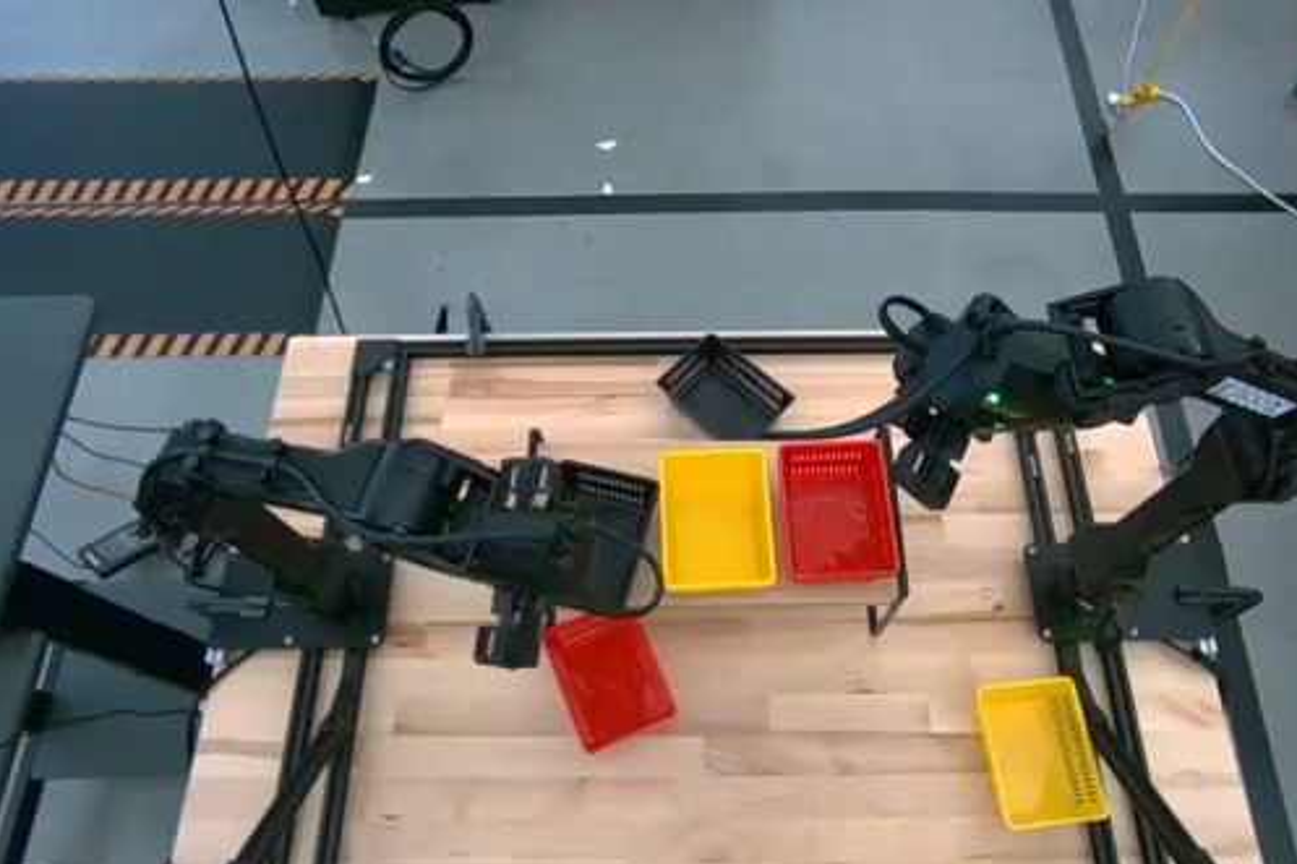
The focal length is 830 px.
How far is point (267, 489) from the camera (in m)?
0.58
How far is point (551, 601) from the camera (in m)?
0.72
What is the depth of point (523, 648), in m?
0.68
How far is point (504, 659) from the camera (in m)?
0.68
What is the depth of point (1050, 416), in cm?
57.5
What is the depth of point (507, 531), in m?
0.58
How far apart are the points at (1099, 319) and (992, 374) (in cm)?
9.4
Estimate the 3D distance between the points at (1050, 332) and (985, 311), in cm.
14.3
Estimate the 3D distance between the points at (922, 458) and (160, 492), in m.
0.58
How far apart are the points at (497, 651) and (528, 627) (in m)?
0.03
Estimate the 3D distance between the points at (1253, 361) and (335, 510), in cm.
62.6
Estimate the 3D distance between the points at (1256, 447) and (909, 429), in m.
0.29
